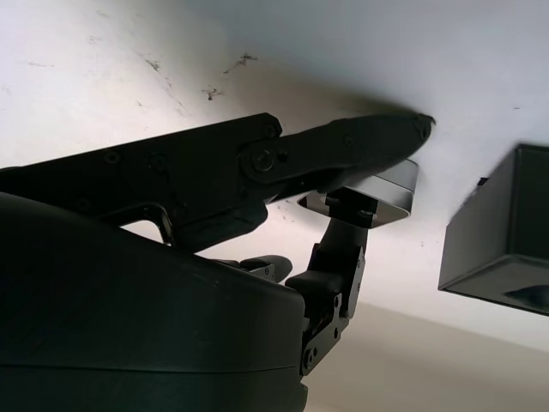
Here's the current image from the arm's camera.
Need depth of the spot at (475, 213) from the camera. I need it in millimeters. 136 millimeters
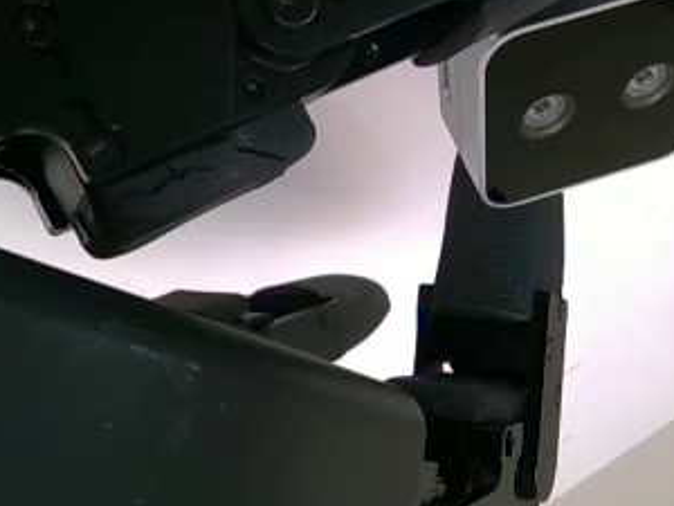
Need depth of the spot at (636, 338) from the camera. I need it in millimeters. 485 millimeters
